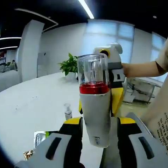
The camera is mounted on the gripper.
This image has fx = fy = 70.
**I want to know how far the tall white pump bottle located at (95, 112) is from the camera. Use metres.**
0.088 m.

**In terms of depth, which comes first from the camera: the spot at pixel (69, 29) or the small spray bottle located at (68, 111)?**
The small spray bottle located at (68, 111).

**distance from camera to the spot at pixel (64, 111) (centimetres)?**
43.5 cm.

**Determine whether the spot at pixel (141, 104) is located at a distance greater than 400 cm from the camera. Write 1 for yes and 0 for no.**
0

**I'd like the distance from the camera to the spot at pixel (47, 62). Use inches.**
107.5 in.

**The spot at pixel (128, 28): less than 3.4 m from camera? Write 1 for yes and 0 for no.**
1

